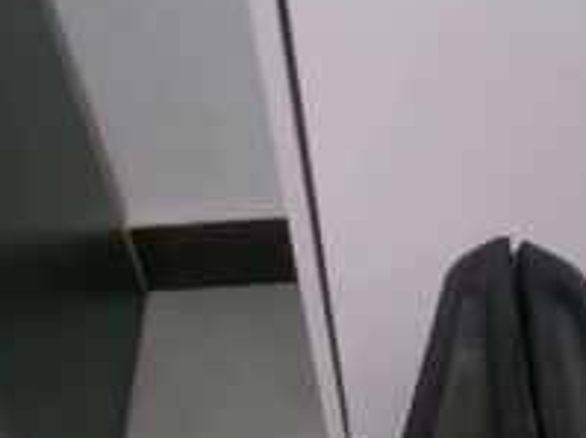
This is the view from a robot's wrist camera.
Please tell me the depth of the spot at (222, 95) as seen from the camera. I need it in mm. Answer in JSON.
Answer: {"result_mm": 643}
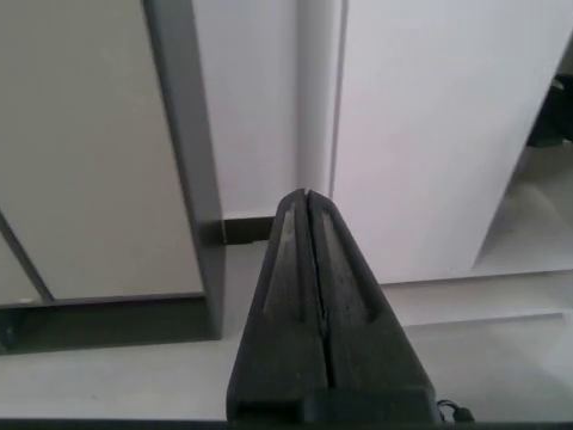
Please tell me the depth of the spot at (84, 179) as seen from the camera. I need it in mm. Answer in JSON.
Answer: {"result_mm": 420}
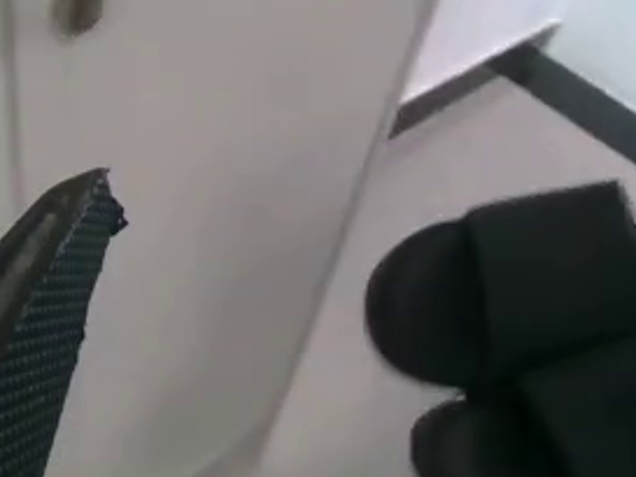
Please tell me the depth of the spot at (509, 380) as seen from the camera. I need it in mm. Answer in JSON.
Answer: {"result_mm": 345}
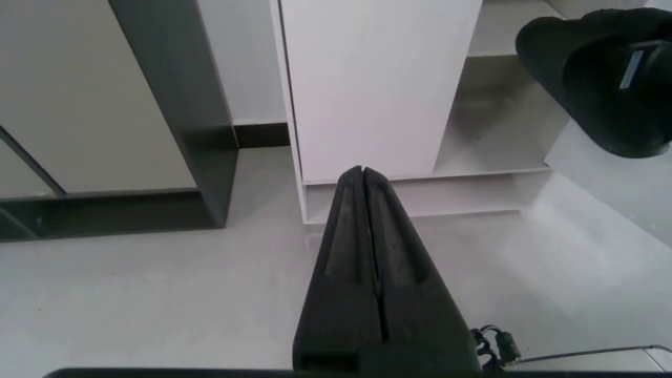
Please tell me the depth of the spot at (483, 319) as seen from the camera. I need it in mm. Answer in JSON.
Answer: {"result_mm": 553}
